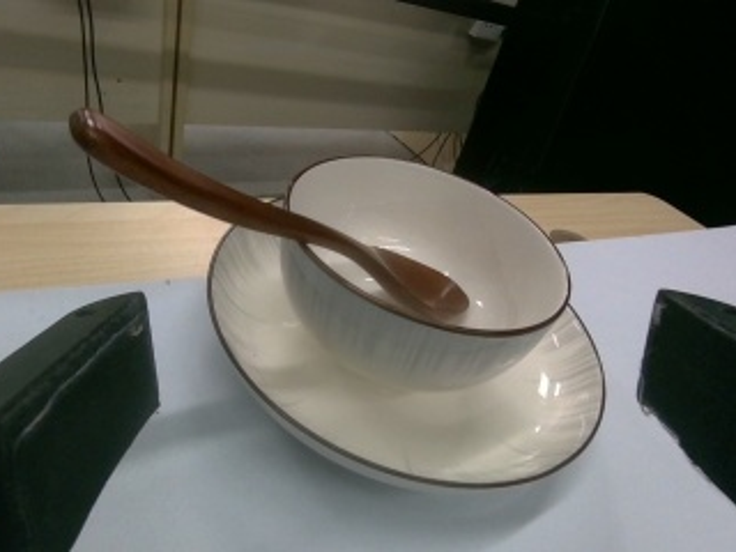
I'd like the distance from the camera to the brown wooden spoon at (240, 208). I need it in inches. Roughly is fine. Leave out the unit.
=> 5
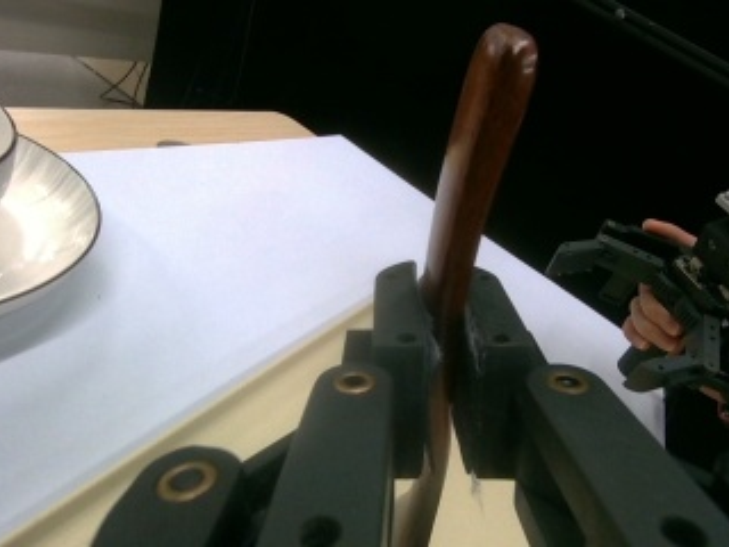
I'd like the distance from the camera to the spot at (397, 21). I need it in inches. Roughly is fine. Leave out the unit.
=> 50
